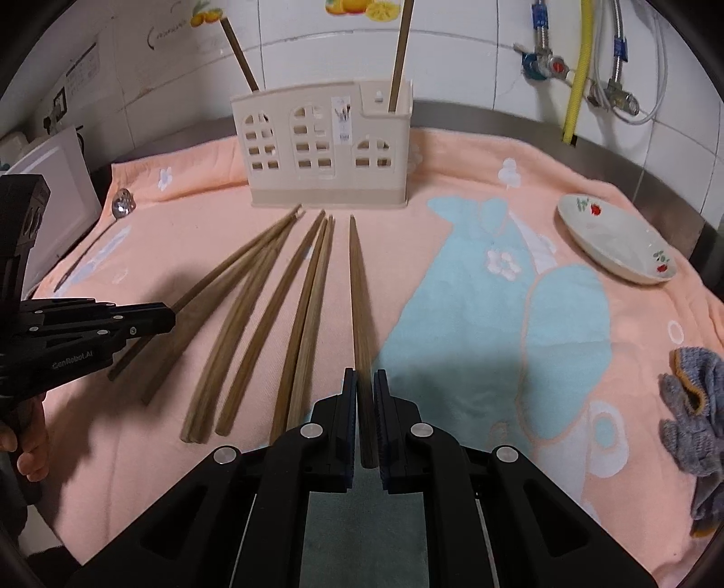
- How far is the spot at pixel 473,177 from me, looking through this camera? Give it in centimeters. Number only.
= 33.2
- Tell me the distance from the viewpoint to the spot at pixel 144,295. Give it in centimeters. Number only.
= 20.7
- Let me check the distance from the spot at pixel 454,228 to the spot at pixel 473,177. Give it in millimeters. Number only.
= 137
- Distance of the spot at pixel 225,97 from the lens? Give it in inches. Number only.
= 12.0
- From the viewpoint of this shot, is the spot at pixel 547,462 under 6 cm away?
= no
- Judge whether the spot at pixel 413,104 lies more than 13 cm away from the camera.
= yes
